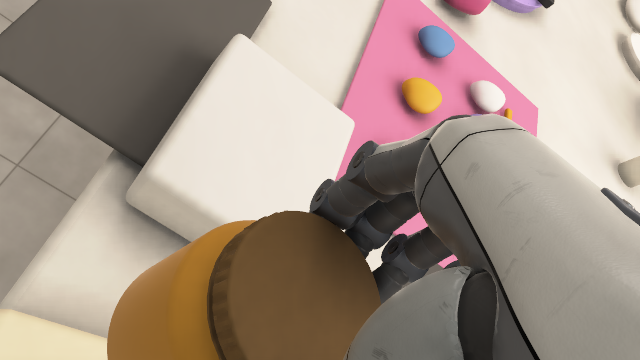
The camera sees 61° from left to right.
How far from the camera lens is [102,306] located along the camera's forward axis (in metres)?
0.439

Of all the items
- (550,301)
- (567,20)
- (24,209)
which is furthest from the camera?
(567,20)

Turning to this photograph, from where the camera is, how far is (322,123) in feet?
1.855

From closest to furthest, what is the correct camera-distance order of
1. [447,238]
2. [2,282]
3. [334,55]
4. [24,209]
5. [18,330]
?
[447,238]
[18,330]
[334,55]
[2,282]
[24,209]

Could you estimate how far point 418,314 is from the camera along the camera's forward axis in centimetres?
9.9

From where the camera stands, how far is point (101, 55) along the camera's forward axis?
51.4 cm

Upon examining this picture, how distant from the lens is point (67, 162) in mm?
1224

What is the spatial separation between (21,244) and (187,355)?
3.583 ft

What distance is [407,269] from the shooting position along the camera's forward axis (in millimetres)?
207

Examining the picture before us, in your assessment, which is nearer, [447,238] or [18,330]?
[447,238]

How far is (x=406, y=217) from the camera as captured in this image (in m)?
0.201

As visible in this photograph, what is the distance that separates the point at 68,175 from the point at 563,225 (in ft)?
4.178

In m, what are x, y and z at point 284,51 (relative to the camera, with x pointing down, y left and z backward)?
(-0.160, 0.044, -0.678)

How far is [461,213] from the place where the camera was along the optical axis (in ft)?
0.366

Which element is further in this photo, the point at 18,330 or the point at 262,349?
the point at 18,330

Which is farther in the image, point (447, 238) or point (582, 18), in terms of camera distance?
point (582, 18)

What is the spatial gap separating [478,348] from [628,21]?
1736 mm

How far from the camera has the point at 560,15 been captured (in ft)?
4.122

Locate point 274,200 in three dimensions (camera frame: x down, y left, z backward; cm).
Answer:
(1.8, 4.1, -49.1)

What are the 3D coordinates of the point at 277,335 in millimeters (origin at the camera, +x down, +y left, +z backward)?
(48, 13, -167)

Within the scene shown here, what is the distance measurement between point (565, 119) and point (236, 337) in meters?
1.044

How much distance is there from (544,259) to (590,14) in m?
1.505

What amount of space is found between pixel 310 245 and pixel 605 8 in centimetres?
156.4
